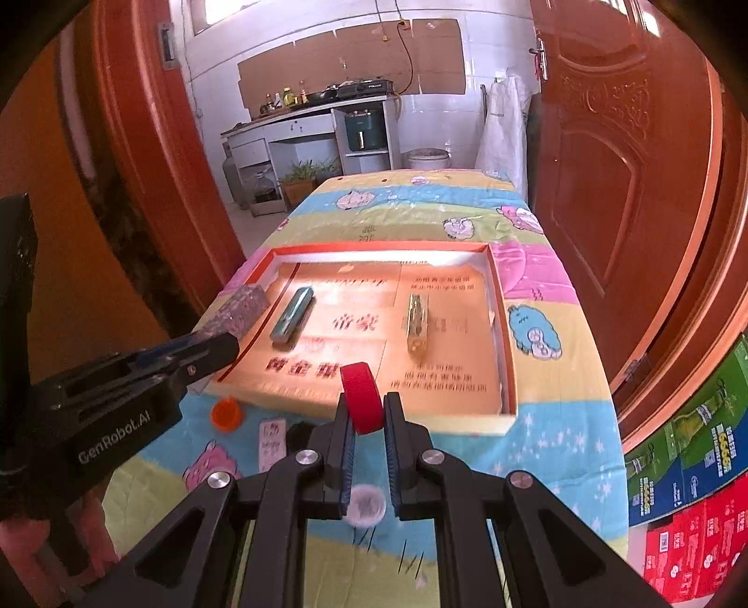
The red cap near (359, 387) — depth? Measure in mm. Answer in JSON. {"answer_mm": 100}
